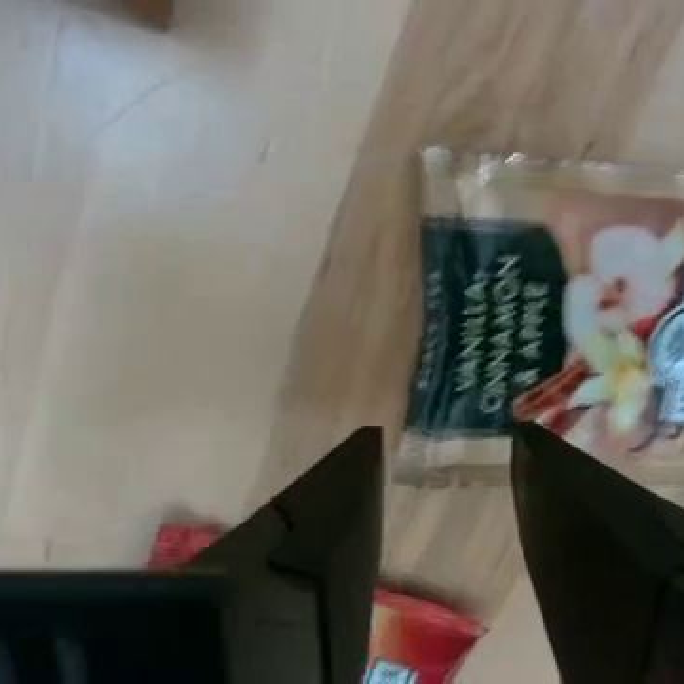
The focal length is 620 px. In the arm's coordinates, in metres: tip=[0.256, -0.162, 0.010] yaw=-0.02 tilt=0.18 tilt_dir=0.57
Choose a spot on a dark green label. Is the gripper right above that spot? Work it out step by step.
Dark green label: at (494, 348)
Going straight down, the gripper lands at: (434, 423)
Gap right in the image ≈ 0.012 m
Gap up in the image ≈ 0.015 m
Image right, in the arm's axes = (cos(yaw), sin(yaw)) = (cos(-0.02), sin(-0.02)) = (1.000, -0.020)
Image up, in the arm's axes = (-sin(yaw), cos(yaw)) = (0.020, 1.000)
Move = gap right × image right + gap up × image up = 0.012 × (1.000, -0.020) + 0.015 × (0.020, 1.000) = (0.012, 0.015) m
Goal = tip + move = (0.256, -0.162) + (0.012, 0.015) = (0.268, -0.147) m
Length of the move = √(0.012² + 0.015²) = 0.019 m
Lined up (within 0.02 m)? 0.019 < 0.02, so yes
